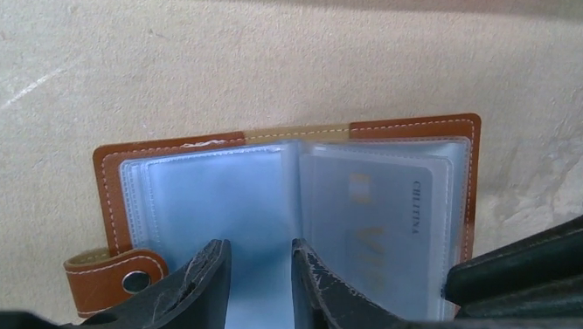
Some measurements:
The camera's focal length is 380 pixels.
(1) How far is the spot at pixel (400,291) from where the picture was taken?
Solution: 16.3 cm
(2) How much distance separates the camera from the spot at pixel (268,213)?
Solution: 15.1 cm
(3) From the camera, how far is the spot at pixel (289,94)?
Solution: 15.6 cm
